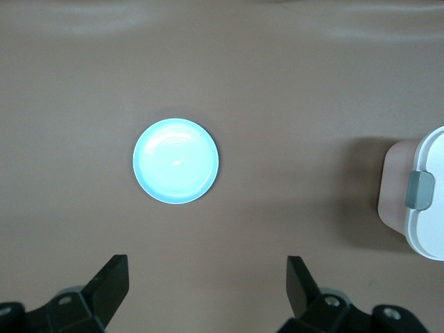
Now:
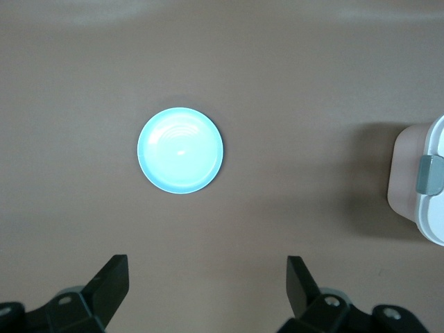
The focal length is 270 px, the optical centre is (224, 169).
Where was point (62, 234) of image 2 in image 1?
[54, 243]
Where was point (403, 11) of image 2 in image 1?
[392, 32]
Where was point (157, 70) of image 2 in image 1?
[154, 81]
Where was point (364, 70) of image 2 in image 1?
[356, 86]
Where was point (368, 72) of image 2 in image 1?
[359, 88]
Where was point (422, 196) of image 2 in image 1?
[411, 210]
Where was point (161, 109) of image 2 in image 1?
[157, 119]
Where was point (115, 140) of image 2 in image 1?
[110, 149]
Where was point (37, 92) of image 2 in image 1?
[32, 99]
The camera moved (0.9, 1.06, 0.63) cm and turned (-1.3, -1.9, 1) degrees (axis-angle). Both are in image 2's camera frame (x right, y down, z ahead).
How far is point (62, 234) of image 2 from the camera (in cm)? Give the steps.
Match in image 1: (54, 243)
Lens distortion: small
Without the rotation = (54, 243) rotated by (1.3, 1.9, -1) degrees = (68, 238)
Parallax in x = 68 − 62 = 6 px, too small to triangulate
Estimated depth ≈ 62.4 cm
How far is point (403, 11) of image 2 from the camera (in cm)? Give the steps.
Match in image 1: (392, 32)
Lens distortion: small
Without the rotation = (392, 32) rotated by (1.3, 1.9, -1) degrees = (404, 18)
Parallax in y = 18 − 11 = 7 px, too small to triangulate
Estimated depth ≈ 55.9 cm
